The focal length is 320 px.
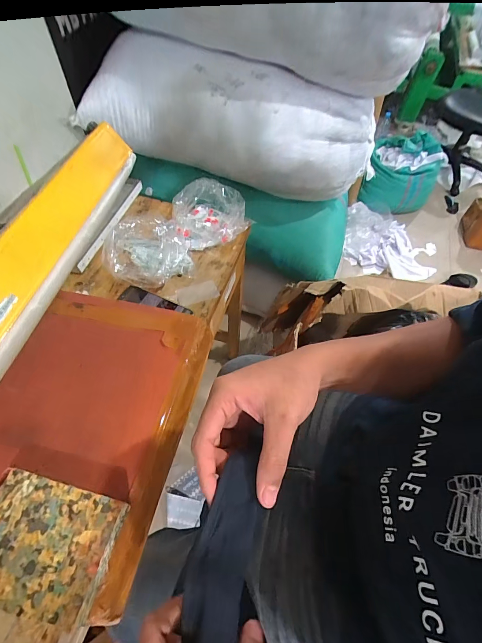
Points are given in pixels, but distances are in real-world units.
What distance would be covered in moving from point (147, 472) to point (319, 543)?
0.229 metres

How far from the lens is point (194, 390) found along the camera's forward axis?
49.2cm

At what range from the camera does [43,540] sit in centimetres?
32.3

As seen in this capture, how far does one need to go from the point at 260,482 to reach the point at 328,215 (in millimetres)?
1064

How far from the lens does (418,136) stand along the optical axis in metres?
1.747

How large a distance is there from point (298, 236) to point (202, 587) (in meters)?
1.065

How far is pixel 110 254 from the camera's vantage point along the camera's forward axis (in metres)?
0.727

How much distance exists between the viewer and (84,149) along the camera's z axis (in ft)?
0.947

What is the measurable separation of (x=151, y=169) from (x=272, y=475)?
1111 mm

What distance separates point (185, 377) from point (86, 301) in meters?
0.219

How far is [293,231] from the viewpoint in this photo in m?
1.124

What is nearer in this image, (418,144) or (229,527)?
(229,527)

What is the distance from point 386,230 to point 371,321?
0.779 meters

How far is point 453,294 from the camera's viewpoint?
3.458 feet

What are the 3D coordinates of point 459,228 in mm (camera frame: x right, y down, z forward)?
(1314, -560, 1916)

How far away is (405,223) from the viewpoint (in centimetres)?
189.3

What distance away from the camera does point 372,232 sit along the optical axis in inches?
71.58

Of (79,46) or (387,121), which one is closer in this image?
(79,46)

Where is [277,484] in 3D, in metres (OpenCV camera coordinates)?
(0.029, 0.127, 0.249)

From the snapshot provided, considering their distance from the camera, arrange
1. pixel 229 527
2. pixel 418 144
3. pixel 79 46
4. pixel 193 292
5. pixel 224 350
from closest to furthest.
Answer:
1. pixel 229 527
2. pixel 193 292
3. pixel 79 46
4. pixel 224 350
5. pixel 418 144

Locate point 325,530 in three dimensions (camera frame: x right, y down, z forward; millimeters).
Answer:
(104, 258, 395)

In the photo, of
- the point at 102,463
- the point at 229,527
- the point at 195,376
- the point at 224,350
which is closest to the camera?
the point at 229,527

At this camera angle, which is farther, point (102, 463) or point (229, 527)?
point (102, 463)
